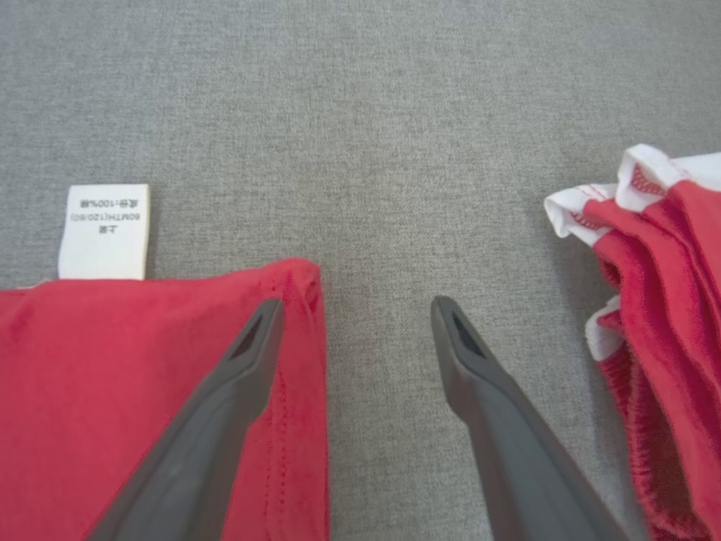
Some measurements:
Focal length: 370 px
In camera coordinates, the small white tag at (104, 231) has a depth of 12 cm.
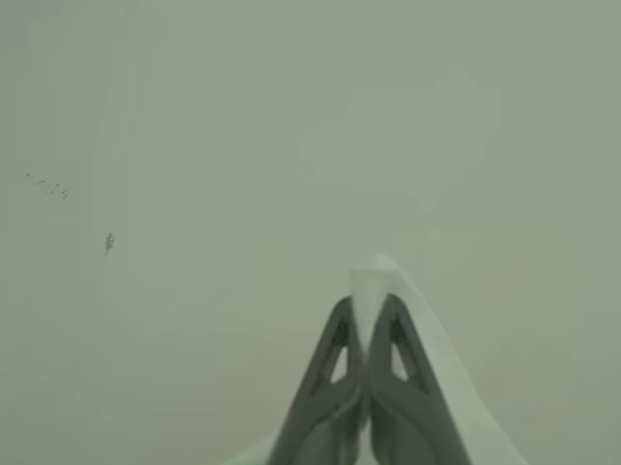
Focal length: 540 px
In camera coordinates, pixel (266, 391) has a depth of 33 cm.
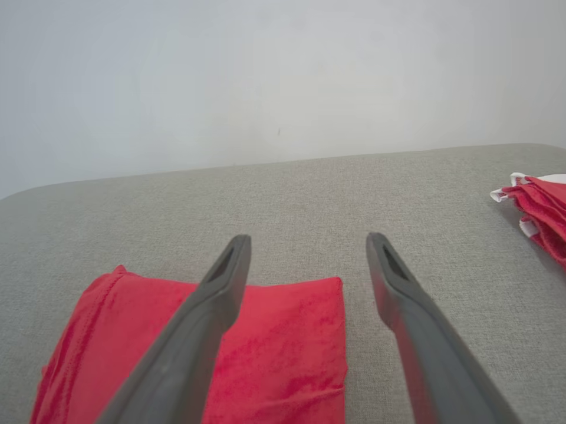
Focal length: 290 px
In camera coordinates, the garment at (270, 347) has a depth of 19 cm.
